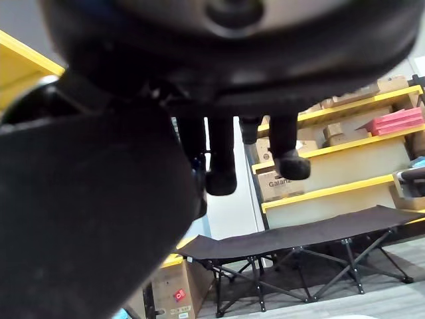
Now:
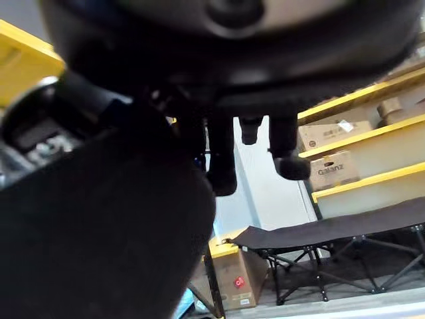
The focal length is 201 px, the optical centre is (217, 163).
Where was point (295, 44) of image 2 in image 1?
on the gripper
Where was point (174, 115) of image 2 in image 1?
on the gripper
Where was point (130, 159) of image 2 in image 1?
moved
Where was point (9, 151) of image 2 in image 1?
out of view
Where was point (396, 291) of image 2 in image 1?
[326, 300]
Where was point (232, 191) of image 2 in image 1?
on the gripper
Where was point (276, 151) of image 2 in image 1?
on the gripper
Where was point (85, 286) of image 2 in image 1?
on the gripper
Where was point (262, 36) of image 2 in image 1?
on the gripper
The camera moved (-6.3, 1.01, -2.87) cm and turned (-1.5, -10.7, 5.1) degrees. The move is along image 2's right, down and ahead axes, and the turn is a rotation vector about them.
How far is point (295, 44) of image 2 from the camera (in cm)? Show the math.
Same point in image 1: it moves with the camera, so can't triangulate
Depth by eye ≈ 4.4 cm
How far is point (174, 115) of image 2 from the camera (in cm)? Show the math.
Same point in image 1: it moves with the camera, so can't triangulate
Depth by eye ≈ 6.2 cm
